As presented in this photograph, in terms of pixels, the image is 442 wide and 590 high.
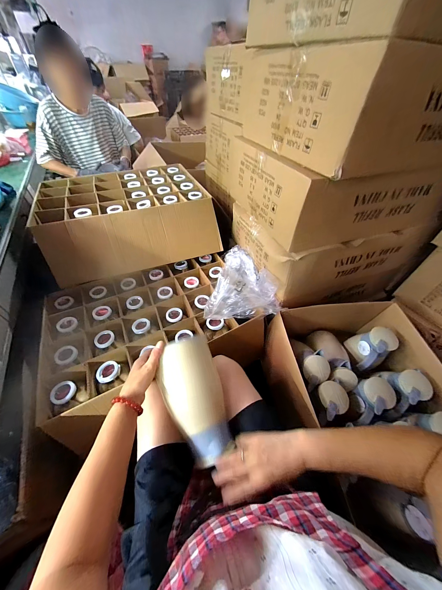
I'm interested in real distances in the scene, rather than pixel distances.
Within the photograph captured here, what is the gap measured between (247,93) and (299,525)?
3.462 ft

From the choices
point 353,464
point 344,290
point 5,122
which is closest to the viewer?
point 353,464

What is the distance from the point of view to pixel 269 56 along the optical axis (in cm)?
59.0

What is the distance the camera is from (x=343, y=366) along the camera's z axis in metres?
0.718

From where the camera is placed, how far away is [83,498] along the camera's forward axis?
30.5 cm

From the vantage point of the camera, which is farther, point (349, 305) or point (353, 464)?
point (349, 305)

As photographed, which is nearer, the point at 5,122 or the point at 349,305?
the point at 349,305

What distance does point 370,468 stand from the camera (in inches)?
12.95

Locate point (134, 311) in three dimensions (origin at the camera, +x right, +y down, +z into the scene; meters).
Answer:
(-0.294, 0.056, 0.752)

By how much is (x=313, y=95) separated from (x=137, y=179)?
32.40 inches

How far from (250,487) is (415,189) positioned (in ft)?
2.916

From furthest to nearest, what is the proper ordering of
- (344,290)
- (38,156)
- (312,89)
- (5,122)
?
(5,122)
(38,156)
(344,290)
(312,89)

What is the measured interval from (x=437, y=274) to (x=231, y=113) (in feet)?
3.345

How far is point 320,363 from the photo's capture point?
2.191 ft

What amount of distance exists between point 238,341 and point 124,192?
2.520 ft

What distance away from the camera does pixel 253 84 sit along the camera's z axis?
0.683 m

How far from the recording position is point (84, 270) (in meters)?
0.788

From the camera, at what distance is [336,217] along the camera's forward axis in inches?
25.80

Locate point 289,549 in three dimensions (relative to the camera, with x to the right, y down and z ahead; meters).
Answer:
(0.067, 0.252, 0.218)

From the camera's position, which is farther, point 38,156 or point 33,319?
point 38,156

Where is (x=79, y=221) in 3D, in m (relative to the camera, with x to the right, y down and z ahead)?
(-0.481, -0.249, 0.749)

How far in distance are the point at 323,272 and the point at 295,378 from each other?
1.264ft

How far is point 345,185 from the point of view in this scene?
59.5 centimetres
